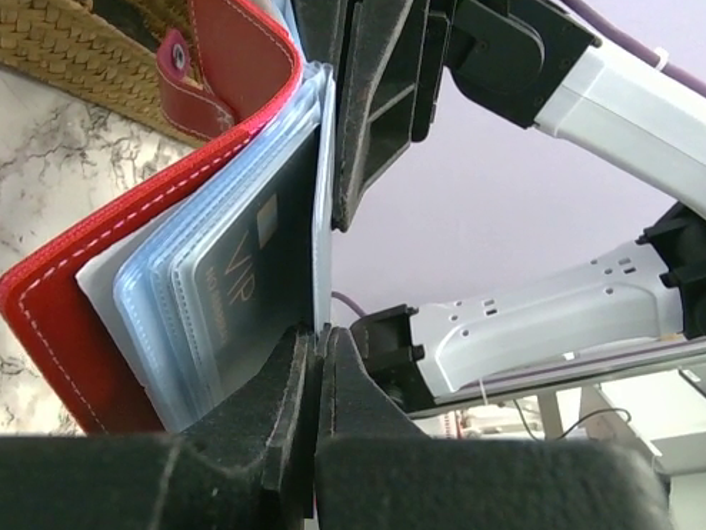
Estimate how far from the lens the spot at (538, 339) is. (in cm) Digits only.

42.8

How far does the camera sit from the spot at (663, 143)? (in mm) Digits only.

321

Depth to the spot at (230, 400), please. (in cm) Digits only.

9.2

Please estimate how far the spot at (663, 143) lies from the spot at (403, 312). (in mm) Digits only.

235

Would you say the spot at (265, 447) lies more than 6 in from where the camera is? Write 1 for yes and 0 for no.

0

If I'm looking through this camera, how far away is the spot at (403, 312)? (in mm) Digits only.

479

